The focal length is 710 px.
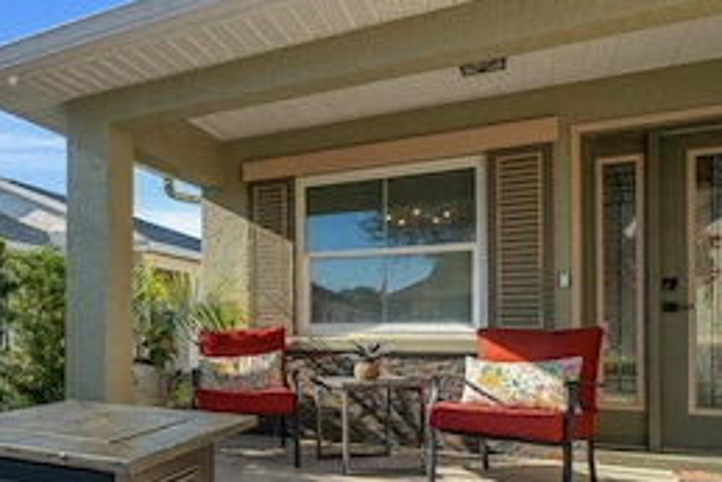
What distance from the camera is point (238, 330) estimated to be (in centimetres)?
632

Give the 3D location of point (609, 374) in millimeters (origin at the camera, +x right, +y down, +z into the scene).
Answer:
(1806, 1082, 6231)

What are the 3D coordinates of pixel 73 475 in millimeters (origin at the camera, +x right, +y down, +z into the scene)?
(-861, 707, 1949)

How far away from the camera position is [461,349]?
6.22 meters

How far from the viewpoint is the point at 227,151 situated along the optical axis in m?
6.99

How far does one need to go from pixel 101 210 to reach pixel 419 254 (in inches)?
117

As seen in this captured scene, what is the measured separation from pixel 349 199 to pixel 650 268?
2.39 m

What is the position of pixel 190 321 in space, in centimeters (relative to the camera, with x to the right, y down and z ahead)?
(-166, 77, 667)

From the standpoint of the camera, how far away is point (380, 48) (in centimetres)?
426

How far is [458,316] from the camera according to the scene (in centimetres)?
646

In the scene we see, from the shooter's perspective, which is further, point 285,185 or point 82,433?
point 285,185

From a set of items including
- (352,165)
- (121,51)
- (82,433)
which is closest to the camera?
(82,433)

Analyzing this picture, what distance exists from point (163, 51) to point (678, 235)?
161 inches

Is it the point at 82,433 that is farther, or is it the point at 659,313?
the point at 659,313

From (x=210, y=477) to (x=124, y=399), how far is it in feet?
8.08

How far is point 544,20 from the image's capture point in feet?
13.3

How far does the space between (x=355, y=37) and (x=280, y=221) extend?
2836 mm

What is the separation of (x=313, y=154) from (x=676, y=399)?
346 centimetres

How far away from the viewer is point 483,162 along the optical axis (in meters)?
6.48

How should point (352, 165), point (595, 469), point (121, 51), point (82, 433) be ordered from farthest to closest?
1. point (352, 165)
2. point (595, 469)
3. point (121, 51)
4. point (82, 433)

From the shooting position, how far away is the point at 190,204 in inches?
295

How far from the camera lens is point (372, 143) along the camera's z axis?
262 inches

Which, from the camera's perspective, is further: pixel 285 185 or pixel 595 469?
pixel 285 185
